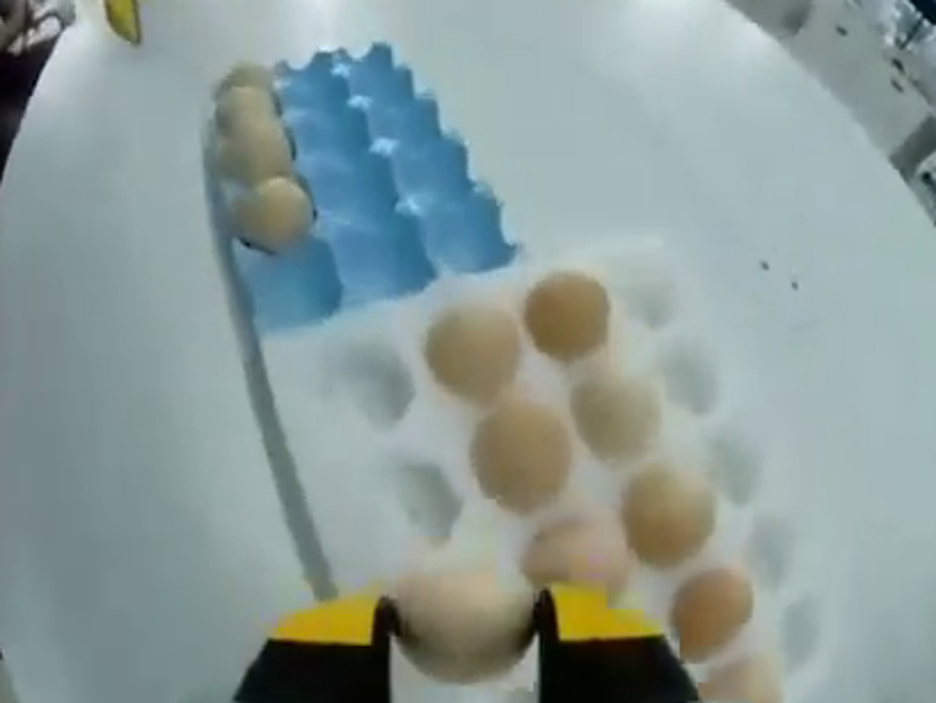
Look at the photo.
(1) Is the width of the beige oval egg at (x=522, y=443) over 8.9 cm? Reply YES or NO.
Solution: NO
(2) Answer farther or closer: relative to the camera, which way must the delivered egg at (x=463, y=621) move to reach the beige oval egg at (x=522, y=443)?
Solution: farther
(3) Depth from the camera, the delivered egg at (x=463, y=621) as reference: is the blue egg tray at (x=406, y=216) closer or farther?
Solution: farther
(4) To head to the beige oval egg at (x=522, y=443), should the blue egg tray at (x=406, y=216) move down or up in the image?
Solution: down
(5) On the screen, to get to the blue egg tray at (x=406, y=216), which vertical direction does the delivered egg at (x=463, y=621) need to take?
Solution: up
